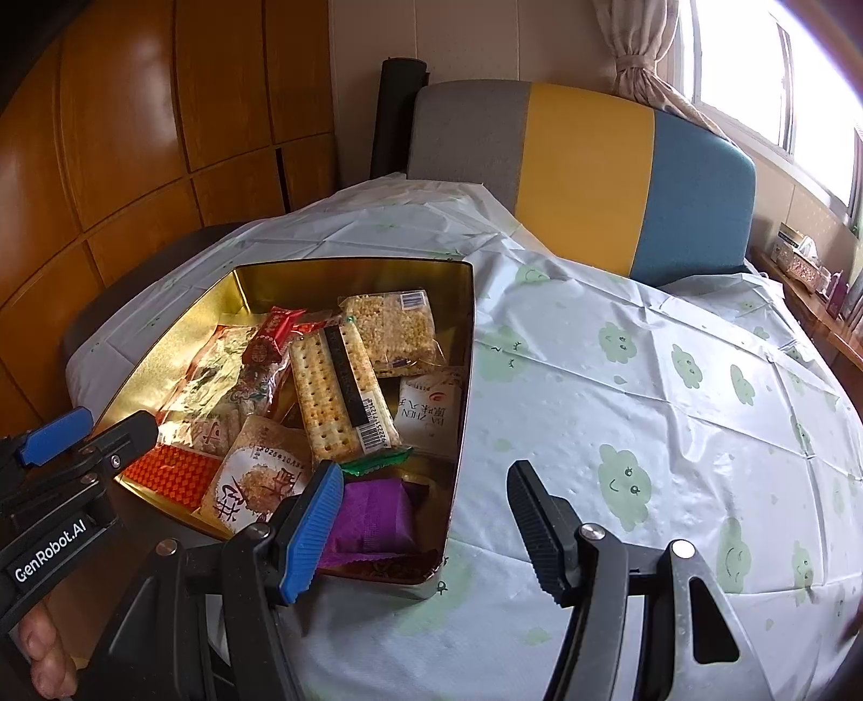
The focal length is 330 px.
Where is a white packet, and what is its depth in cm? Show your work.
Pixel: (428, 407)
Edge pixels: (398, 407), (461, 414)
Apparent size = sqrt((461 - 398)^2 + (414 - 407)^2) = 63 px
Actual size ≈ 3.9 cm
Depth = focal length * actual size / apparent size = 330 * 3.9 / 63 = 20.4 cm
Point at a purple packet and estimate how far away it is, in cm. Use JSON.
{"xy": [371, 517], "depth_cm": 14.3}
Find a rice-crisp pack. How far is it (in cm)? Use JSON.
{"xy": [391, 326], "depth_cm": 24.9}
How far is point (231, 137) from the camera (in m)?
0.74
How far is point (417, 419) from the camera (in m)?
0.20
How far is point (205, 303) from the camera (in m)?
0.29
